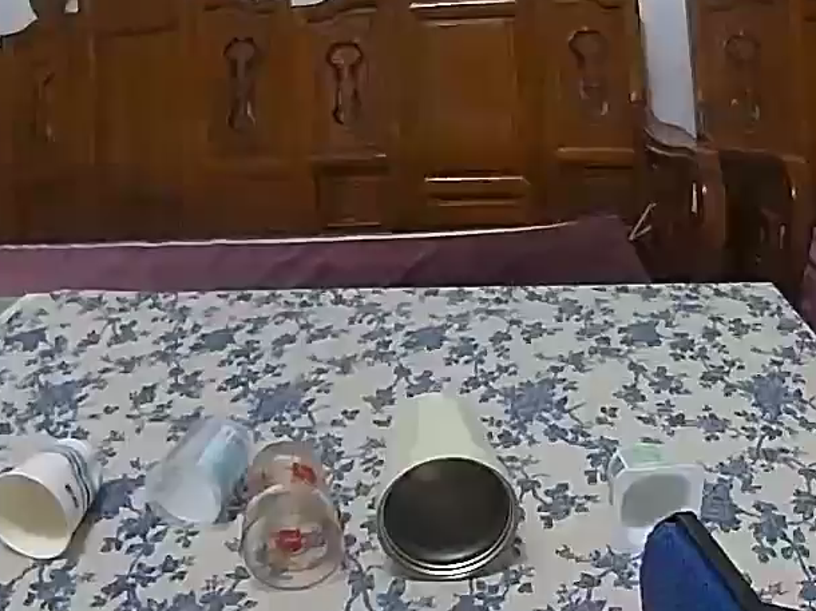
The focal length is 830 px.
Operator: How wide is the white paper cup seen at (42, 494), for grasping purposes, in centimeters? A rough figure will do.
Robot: 7 centimeters or so.
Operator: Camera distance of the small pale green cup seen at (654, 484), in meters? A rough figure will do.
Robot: The small pale green cup seen at (654, 484) sits about 0.50 meters away.
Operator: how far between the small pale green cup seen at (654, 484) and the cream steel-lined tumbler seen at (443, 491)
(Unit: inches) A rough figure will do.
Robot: Around 6 inches.
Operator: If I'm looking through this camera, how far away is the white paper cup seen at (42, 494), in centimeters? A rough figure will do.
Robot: 55 centimeters or so.
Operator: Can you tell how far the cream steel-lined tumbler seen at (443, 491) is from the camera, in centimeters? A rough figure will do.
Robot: It's 52 centimeters away.
